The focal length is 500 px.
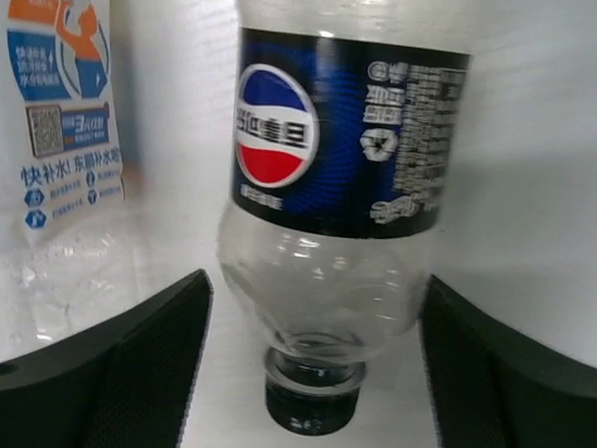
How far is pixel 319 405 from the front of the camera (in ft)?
0.458

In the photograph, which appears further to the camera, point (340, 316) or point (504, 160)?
point (504, 160)

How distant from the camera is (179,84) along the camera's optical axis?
16.2 centimetres

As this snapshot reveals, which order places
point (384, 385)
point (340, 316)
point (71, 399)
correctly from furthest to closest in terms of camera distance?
point (384, 385)
point (340, 316)
point (71, 399)

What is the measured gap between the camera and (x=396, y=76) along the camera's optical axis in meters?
0.095

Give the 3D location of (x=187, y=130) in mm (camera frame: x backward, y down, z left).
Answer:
(-167, -31, 37)

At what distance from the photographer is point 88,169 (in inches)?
5.83

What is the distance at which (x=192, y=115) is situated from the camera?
16.5 cm

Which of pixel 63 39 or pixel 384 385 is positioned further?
pixel 384 385

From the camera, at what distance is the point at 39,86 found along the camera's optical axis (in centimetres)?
12.6

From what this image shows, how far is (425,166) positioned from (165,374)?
0.075 meters

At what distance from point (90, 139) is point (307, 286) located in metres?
0.081

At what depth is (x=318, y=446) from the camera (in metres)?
0.194

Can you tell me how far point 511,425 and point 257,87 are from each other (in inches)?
3.12

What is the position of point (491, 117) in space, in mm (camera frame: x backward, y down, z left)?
(-145, -32, -58)

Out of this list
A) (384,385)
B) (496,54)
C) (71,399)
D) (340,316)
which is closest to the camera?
(71,399)

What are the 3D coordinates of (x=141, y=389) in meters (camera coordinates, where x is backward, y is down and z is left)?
(-0.102, 0.034, 0.032)

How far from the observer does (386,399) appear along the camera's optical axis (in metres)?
0.181

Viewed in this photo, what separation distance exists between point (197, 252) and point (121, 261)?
0.099 feet

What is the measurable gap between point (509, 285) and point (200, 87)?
0.120 m

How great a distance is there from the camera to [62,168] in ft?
0.447

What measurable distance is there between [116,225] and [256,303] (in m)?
0.085

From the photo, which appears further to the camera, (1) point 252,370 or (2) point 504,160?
(1) point 252,370
